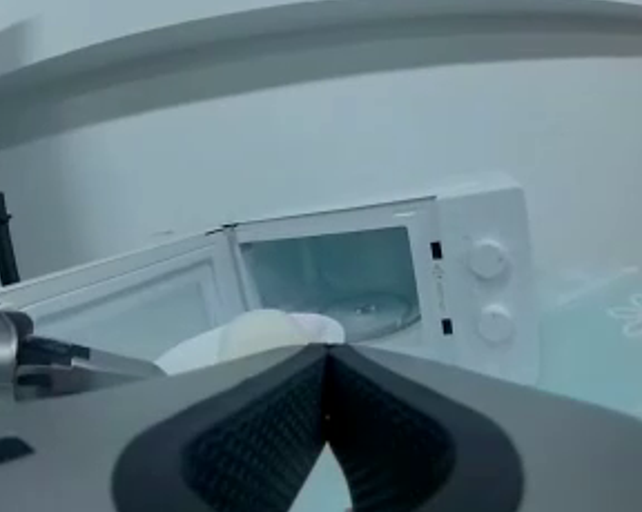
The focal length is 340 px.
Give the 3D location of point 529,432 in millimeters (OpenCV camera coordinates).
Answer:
(43, 39, 63)

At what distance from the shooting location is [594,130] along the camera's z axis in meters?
0.966

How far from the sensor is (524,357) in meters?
0.378

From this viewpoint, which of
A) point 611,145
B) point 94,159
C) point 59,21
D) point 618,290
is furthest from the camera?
point 611,145

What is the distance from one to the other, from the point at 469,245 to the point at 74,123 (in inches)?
40.81

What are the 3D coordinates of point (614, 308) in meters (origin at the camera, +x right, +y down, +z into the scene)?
(0.495, 0.116, 0.479)

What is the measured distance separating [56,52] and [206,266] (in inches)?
27.61

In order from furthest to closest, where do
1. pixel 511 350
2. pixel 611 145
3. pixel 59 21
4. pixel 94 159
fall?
pixel 611 145 → pixel 94 159 → pixel 59 21 → pixel 511 350

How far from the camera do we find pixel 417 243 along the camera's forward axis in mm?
424

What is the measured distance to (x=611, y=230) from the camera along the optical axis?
1.056 m

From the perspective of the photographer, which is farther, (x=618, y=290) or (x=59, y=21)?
(x=59, y=21)

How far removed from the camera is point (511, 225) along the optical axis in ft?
1.096

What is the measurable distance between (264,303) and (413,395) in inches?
21.82

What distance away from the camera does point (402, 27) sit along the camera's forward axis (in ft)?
2.724

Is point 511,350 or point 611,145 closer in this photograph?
point 511,350

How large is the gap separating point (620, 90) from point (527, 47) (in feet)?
1.652

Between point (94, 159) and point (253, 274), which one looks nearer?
point (253, 274)

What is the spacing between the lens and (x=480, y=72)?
883mm

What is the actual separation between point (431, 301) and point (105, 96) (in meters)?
0.968

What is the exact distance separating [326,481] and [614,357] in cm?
39.9

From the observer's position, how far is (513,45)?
874 millimetres

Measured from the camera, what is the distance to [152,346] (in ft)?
1.480

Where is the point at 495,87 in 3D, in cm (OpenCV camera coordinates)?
(56.4, -51.1, 89.8)
